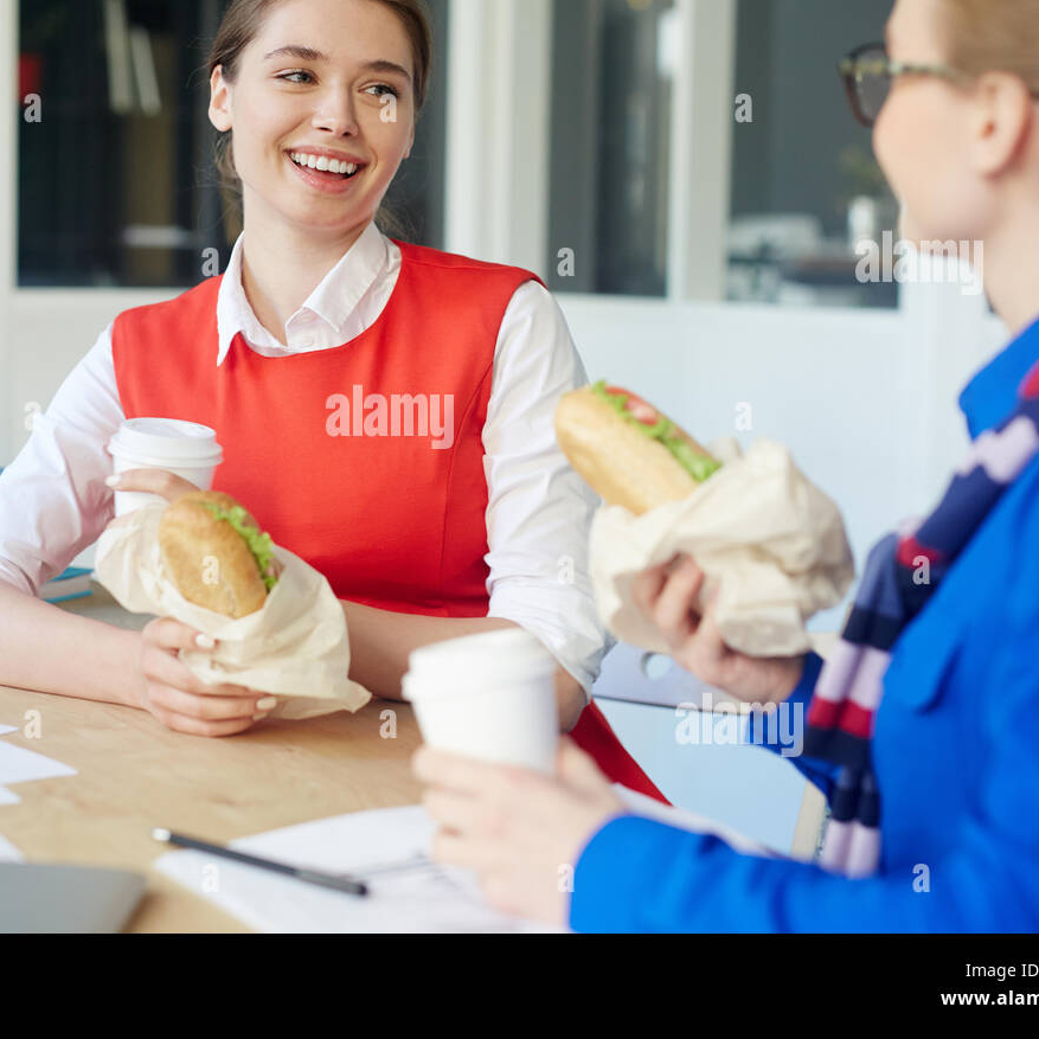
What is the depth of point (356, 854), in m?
0.922
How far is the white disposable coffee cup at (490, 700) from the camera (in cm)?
84.5
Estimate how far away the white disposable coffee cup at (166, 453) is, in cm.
130.7
